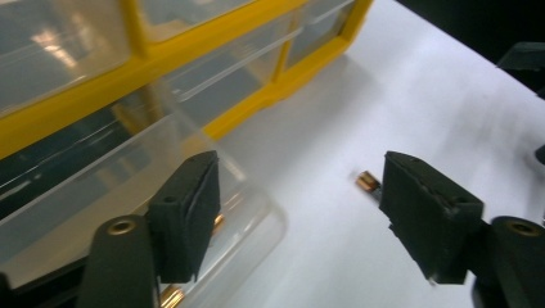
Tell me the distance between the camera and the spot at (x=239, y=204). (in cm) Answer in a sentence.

The z-distance from the camera to the spot at (x=239, y=204) is 22.9cm.

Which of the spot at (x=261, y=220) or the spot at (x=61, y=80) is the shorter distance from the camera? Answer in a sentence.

Checking the spot at (x=261, y=220) against the spot at (x=61, y=80), the one with less depth is the spot at (x=61, y=80).

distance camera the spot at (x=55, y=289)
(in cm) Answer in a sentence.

The depth of the spot at (x=55, y=289) is 5.9cm.

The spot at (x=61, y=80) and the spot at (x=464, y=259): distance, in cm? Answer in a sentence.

The distance separating the spot at (x=61, y=80) and the spot at (x=464, y=259) is roughly 15.1cm.

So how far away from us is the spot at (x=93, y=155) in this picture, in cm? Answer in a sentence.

In camera coordinates, the spot at (x=93, y=155) has a depth of 20.6cm.

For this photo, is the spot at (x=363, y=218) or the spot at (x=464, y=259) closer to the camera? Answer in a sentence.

In the comparison between the spot at (x=363, y=218) and the spot at (x=464, y=259), the closer to the camera is the spot at (x=464, y=259).

